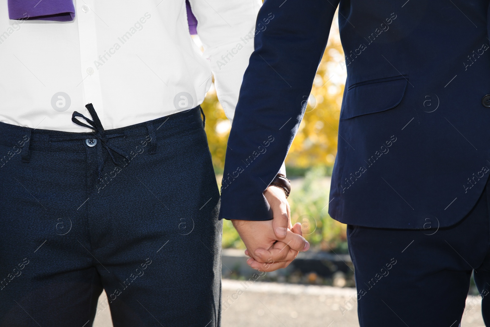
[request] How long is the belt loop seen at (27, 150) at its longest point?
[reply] Approximately 2.1 in
